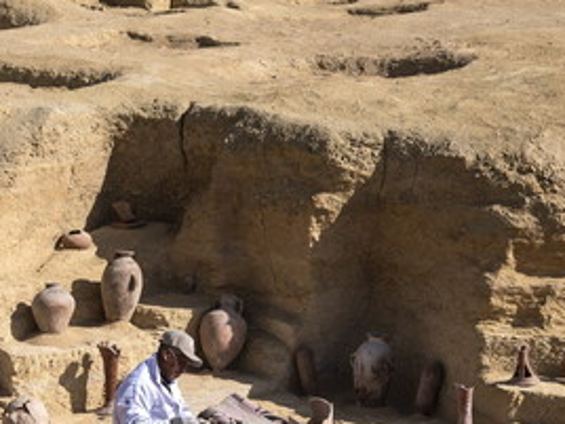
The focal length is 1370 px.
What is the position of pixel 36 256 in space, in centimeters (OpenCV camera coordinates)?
(-180, 33, 996)

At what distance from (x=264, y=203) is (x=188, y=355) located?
8.57ft

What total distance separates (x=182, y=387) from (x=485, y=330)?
2.11 meters

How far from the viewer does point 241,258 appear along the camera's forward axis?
33.2ft

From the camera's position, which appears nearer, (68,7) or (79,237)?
(79,237)

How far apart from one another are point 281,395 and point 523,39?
16.0ft

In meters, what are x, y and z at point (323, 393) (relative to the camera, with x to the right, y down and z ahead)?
(0.29, 1.29, 9.74)

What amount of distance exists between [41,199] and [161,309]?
121 cm

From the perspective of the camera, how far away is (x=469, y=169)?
9.52 m

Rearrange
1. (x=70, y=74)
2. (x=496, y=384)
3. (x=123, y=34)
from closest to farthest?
(x=496, y=384)
(x=70, y=74)
(x=123, y=34)

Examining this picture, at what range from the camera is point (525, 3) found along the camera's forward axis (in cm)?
1677

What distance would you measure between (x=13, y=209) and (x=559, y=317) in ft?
12.7

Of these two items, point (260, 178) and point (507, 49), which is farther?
point (507, 49)

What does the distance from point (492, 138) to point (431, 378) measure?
175cm

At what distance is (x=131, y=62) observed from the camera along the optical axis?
39.0 ft

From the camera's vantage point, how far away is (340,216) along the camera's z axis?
983cm

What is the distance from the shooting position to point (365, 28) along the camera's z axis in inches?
569

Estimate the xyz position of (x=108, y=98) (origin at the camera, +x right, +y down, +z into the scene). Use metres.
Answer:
(-1.36, -0.89, 10.62)

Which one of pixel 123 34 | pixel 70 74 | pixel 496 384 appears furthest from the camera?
pixel 123 34

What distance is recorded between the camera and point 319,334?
9.87m

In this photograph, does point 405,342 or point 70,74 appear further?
point 70,74

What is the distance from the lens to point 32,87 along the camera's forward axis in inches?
458

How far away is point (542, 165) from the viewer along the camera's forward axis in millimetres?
9430
